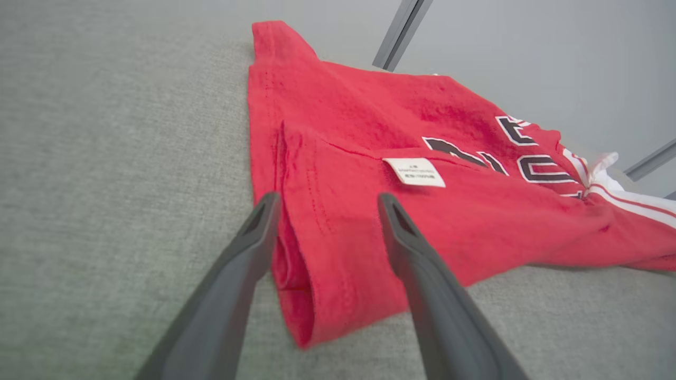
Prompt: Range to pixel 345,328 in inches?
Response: Relative to the camera, pixel 345,328 sits at a depth of 3.9 inches.

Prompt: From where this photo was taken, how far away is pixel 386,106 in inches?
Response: Seen from the camera, pixel 386,106 lies at a depth of 8.8 inches.

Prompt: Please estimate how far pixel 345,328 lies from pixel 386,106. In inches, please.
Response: The Euclidean distance from pixel 345,328 to pixel 386,106 measures 7.1 inches.

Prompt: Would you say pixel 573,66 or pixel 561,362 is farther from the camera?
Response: Between pixel 573,66 and pixel 561,362, the one lying at greater depth is pixel 573,66.

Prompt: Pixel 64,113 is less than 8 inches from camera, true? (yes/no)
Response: yes

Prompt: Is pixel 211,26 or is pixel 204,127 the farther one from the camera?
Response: Of pixel 211,26 and pixel 204,127, the one farther from the camera is pixel 211,26.

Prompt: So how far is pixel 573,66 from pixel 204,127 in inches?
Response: The estimated distance from pixel 204,127 to pixel 573,66 is 33.9 inches.

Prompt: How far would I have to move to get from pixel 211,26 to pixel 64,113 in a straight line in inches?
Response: The direct distance between pixel 211,26 and pixel 64,113 works out to 6.1 inches.

